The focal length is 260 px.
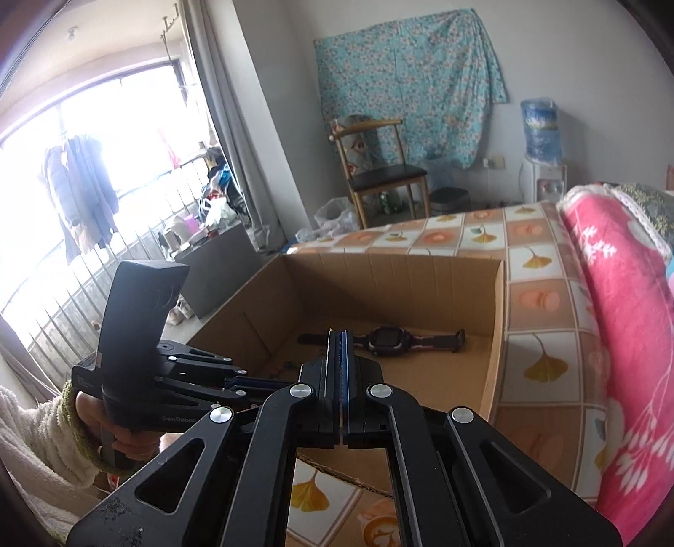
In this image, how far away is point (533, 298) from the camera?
26.7cm

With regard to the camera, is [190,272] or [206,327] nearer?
[206,327]

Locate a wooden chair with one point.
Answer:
[379,168]

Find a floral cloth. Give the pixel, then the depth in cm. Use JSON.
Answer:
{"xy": [405, 80], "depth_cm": 126.6}

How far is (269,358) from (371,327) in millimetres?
154

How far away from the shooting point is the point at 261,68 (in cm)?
112.8

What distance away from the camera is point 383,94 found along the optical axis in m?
1.380

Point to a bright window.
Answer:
(105, 139)

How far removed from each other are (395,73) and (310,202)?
104.8 centimetres

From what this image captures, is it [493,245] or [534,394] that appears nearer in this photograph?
[534,394]

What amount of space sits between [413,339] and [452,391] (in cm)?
8.2

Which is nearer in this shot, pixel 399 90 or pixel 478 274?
pixel 478 274

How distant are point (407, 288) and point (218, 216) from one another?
52.17 inches

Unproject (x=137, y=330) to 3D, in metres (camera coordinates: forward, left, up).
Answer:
(0.119, 0.127, -0.034)

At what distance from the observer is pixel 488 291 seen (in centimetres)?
22.6

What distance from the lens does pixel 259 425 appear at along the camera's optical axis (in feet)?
0.200

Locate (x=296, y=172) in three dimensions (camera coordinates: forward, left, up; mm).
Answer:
(1483, 289, 628)

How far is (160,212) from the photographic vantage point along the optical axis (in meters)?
1.796

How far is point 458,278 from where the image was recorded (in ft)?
0.765

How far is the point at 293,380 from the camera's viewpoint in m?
0.302
